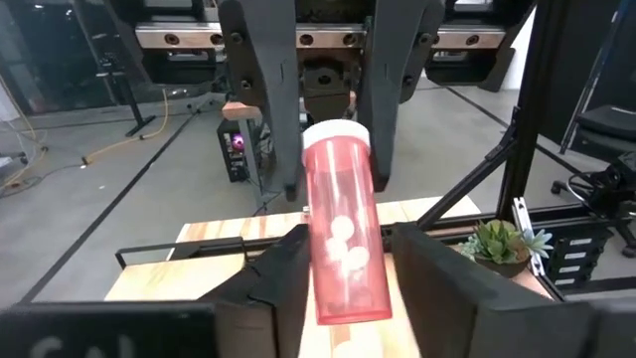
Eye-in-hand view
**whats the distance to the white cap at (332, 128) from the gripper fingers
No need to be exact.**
0.04 m

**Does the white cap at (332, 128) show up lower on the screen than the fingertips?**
no

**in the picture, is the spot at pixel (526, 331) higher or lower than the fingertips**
lower

